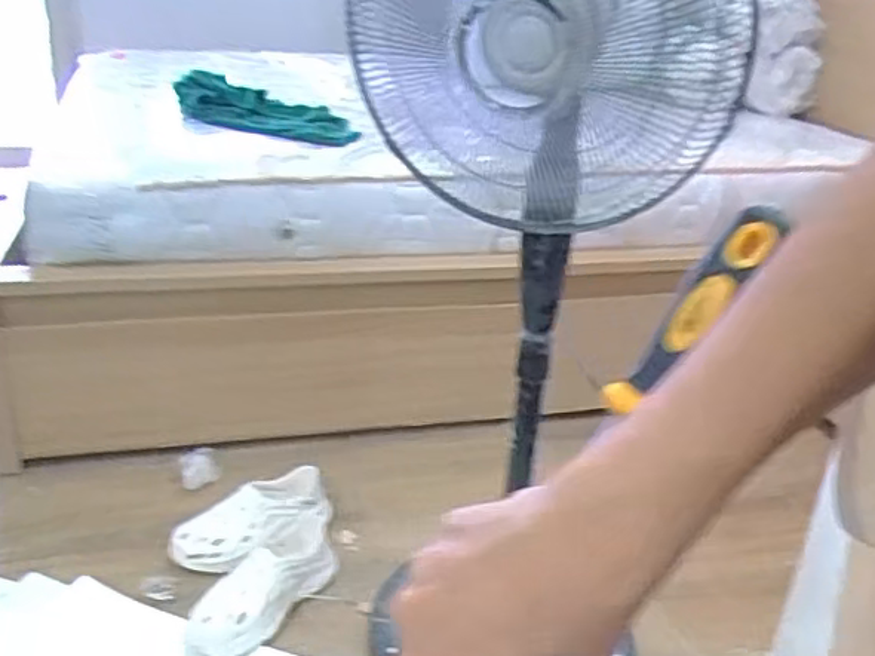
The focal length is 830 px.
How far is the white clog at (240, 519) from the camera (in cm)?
136.0
